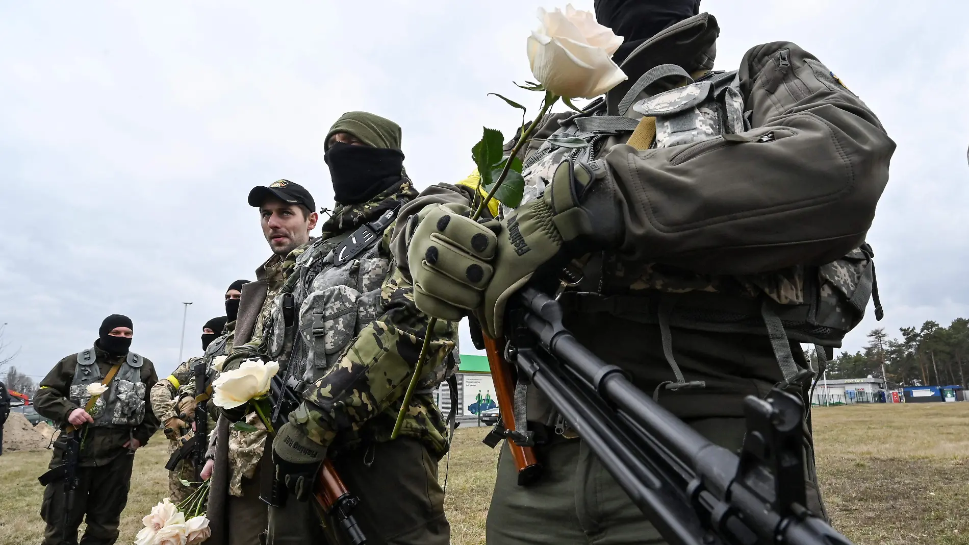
The range from the camera to the spot at pixel (x=825, y=149) is 1.4 meters.
For the black baseball cap located at (x=282, y=194) versus the spot at pixel (x=810, y=177), the deeper object is the black baseball cap located at (x=282, y=194).
Of the spot at pixel (x=346, y=326) and the soldier wearing black baseball cap located at (x=284, y=214), the one sitting further away is the soldier wearing black baseball cap located at (x=284, y=214).
The estimated depth of the spot at pixel (x=549, y=459) from the camera is 1.6 meters.
Taking depth into account, the black baseball cap located at (x=282, y=194) and the soldier wearing black baseball cap located at (x=284, y=214) are 0.1 meters apart.
